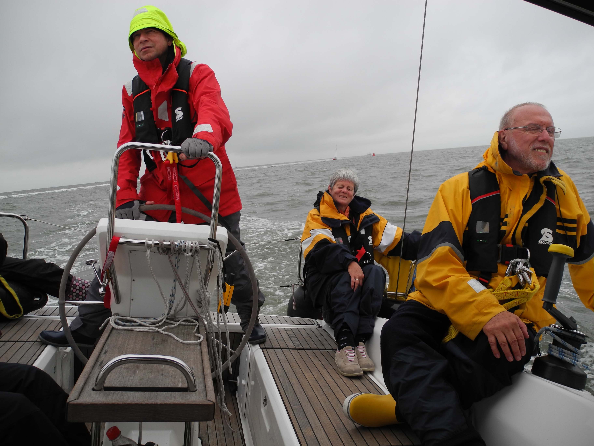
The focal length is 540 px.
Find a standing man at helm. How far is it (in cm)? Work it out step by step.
Pixel: (175, 122)
Edges: (161, 11), (251, 341)
Apparent size = sqrt((251 - 161)^2 + (341 - 11)^2) = 342 px
Real size: about 160.0 cm
Depth = focal length * real size / apparent size = 540 * 160.0 / 342 = 252.6 cm
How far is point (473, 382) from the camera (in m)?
1.925
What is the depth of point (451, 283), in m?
1.964
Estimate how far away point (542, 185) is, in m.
2.123
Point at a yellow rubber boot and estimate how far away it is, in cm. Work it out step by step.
Pixel: (371, 410)
Edges: (342, 405), (395, 414)
Apparent size = sqrt((395 - 342)^2 + (414 - 405)^2) = 54 px
Real size: about 20.5 cm
Depth = focal length * real size / apparent size = 540 * 20.5 / 54 = 205.0 cm
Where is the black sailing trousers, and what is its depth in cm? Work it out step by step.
Pixel: (355, 301)
Edges: (334, 329), (381, 267)
Apparent size = sqrt((381 - 334)^2 + (329 - 267)^2) = 78 px
Real size: about 42.0 cm
Depth = focal length * real size / apparent size = 540 * 42.0 / 78 = 290.8 cm
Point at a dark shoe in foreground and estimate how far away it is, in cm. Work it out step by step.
Pixel: (63, 340)
Edges: (37, 336), (94, 342)
Apparent size = sqrt((94 - 37)^2 + (342 - 336)^2) = 57 px
Real size: about 27.9 cm
Depth = focal length * real size / apparent size = 540 * 27.9 / 57 = 264.3 cm
